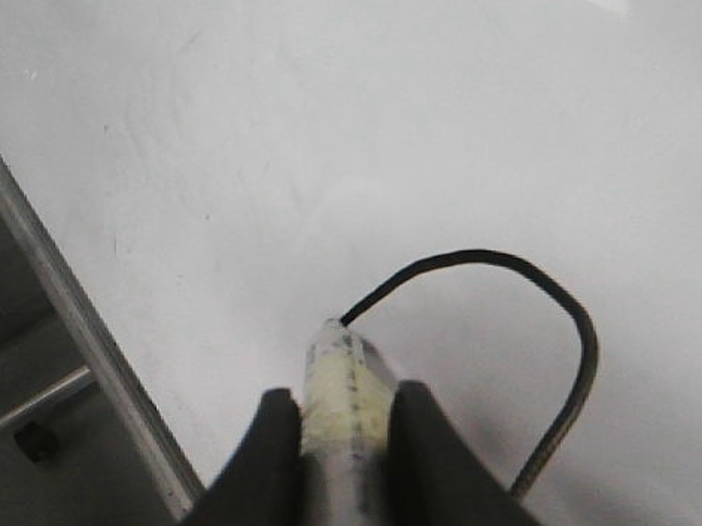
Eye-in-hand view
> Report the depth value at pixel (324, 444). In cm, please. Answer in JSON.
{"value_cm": 11}
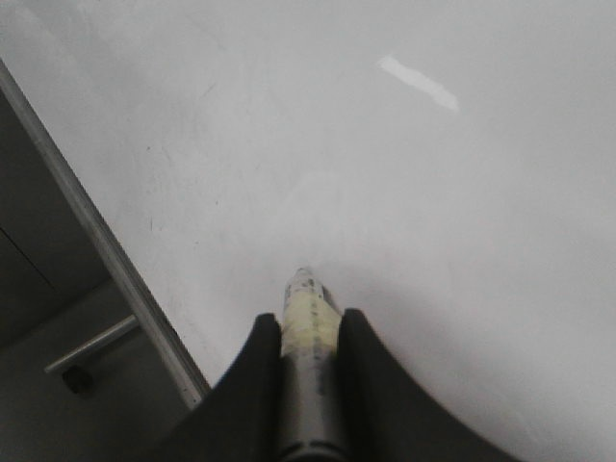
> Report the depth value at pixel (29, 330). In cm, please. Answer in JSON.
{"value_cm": 125}
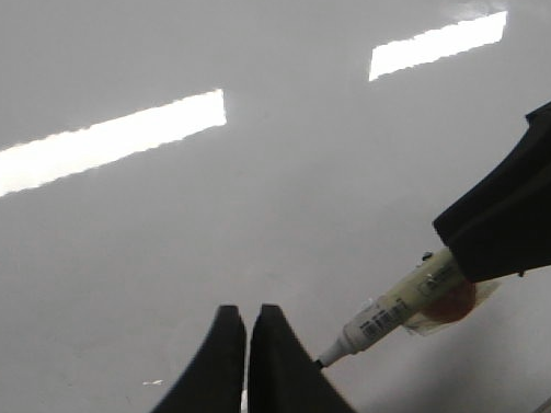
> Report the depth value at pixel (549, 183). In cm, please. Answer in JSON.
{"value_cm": 21}
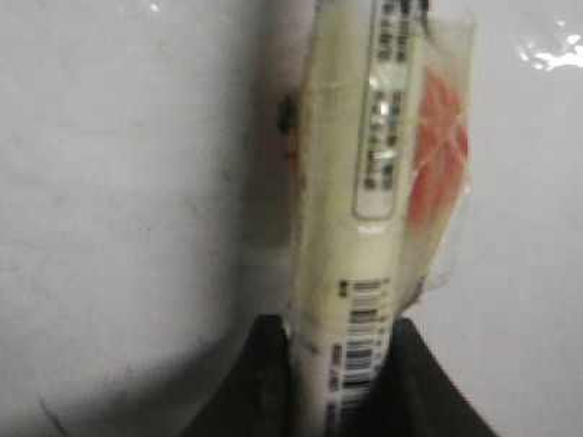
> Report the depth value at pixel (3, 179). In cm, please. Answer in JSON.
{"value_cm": 10}
